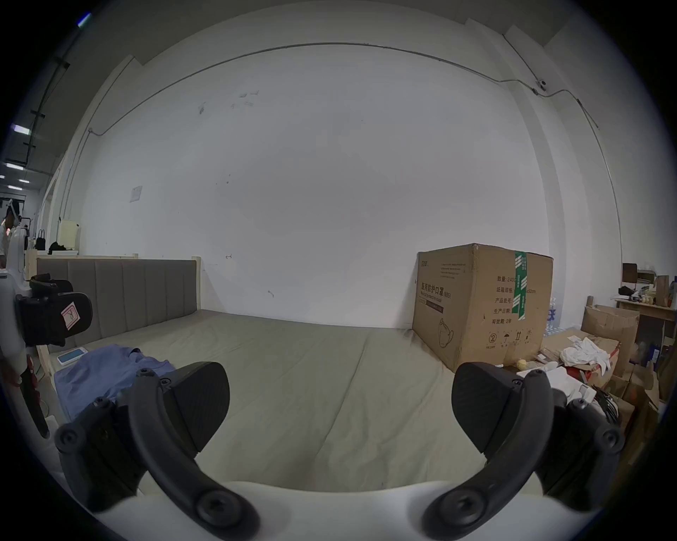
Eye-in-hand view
**What's the range from the camera to point (433, 156)? No need to be exact. Don't use digits.**
one hundred sixteen centimetres

**Looking at this photo, what's the depth of point (308, 394)? No need to be exact. Don't use digits.**
fifty centimetres

**Tell me the distance from the viewpoint to point (496, 227). No need to be exact. Don't use digits.**
one hundred fifteen centimetres

**Give me the range from the camera to point (296, 248). No need to be exact. Don't use digits.**
one hundred twenty-three centimetres

**Camera-to-point (358, 191) range? No need to be exact. Don't use digits.**
one hundred twenty centimetres

